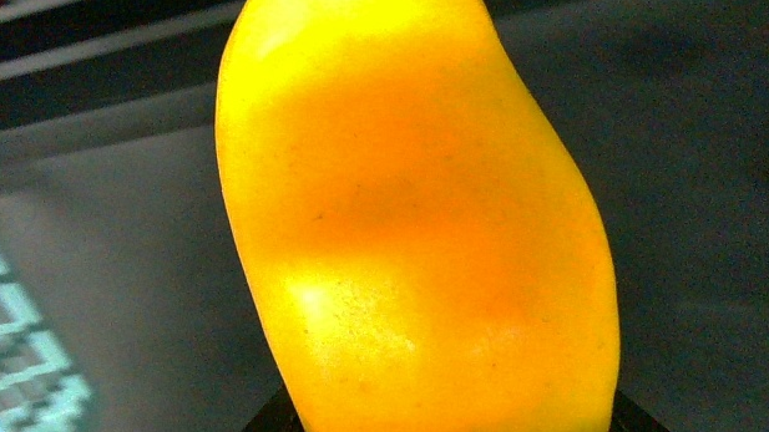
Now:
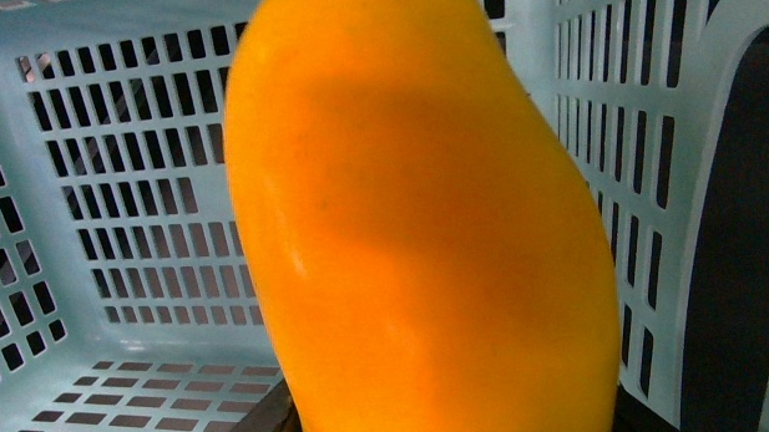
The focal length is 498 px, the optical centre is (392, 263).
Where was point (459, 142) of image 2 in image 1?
moved
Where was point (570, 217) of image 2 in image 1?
moved
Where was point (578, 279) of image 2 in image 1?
moved
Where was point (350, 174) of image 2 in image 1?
moved
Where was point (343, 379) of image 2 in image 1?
moved
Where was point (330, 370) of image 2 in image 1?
moved
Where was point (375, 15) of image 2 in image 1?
moved
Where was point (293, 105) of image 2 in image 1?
moved
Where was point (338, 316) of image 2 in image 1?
moved
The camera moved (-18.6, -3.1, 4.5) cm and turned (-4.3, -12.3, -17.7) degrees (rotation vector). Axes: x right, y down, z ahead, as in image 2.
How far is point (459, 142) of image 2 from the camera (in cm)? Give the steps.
In image 1: it moved, so can't triangulate
Estimated depth ≈ 6.4 cm
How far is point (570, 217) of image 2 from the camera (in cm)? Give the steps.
In image 1: it moved, so can't triangulate
Estimated depth ≈ 6.7 cm
